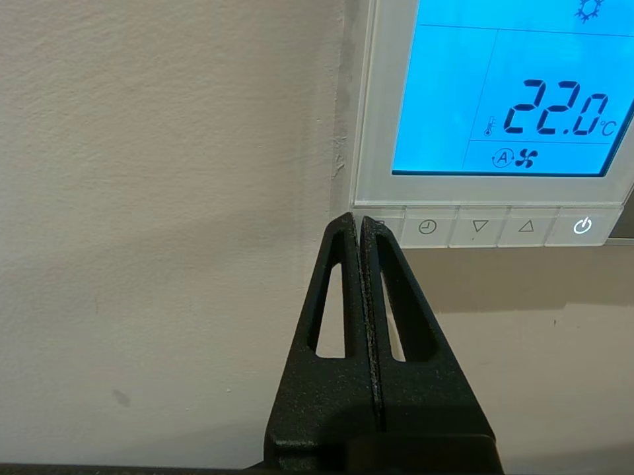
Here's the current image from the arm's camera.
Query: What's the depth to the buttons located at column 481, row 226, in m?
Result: 0.129 meters or so.
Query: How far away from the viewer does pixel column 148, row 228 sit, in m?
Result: About 0.140 meters from the camera.
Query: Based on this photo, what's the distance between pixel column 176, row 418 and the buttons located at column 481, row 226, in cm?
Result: It comes to 15.8 centimeters.
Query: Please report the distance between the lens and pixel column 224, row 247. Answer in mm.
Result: Maybe 147 millimeters.
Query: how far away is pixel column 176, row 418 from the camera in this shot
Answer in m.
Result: Approximately 0.196 meters.
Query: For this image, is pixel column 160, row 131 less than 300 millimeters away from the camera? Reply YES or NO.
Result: YES.
